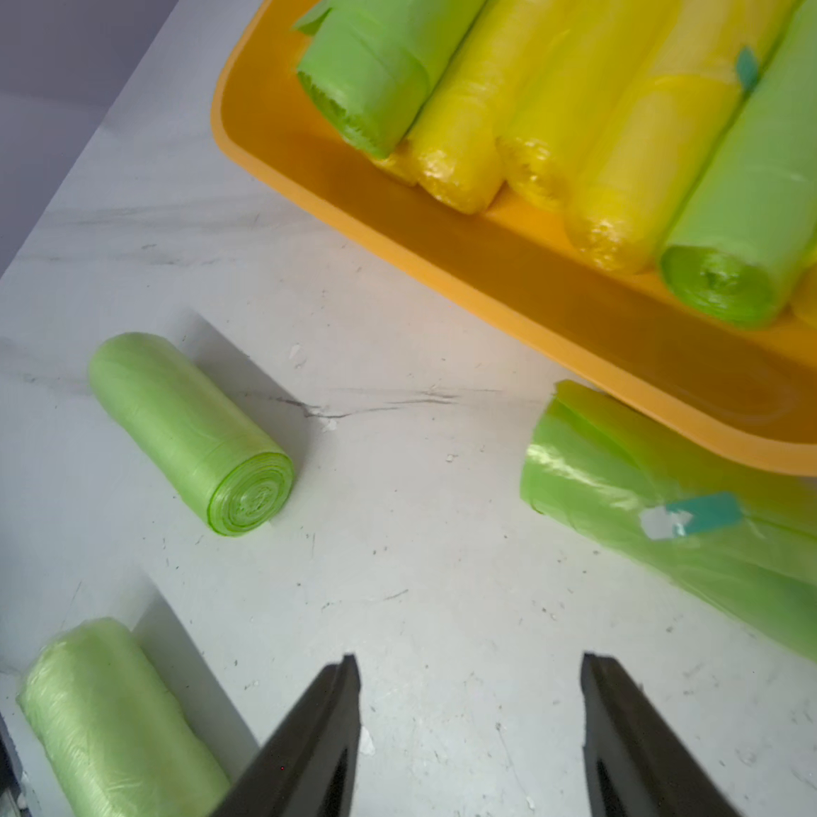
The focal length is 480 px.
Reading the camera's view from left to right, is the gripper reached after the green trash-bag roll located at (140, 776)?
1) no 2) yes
2) yes

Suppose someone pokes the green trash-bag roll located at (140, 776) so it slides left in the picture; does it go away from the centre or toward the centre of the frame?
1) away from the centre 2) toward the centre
1) away from the centre

